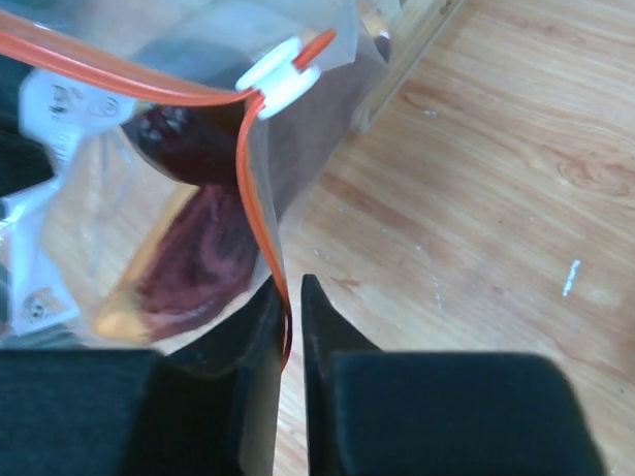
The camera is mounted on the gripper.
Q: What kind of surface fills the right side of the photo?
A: A light wood-grain surface
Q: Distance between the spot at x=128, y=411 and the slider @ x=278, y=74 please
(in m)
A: Somewhere around 0.112 metres.
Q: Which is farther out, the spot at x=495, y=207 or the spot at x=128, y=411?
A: The spot at x=495, y=207 is the farther one.
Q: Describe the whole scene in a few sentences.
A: A clear bag with an orange-red zip strip and a white slider stands open over a light wood-grain surface. Dark reddish and tan shapes can be seen through the plastic. Dark gripper fingers reach in from the bottom edge, close to the end of the zip strip.
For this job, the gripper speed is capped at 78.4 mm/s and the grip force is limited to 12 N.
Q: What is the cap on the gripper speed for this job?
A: The gripper speed is capped at 78.4 mm/s.
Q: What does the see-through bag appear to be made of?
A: It appears to be made of thin, clear plastic.
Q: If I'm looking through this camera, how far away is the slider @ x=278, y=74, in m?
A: Roughly 0.123 metres.
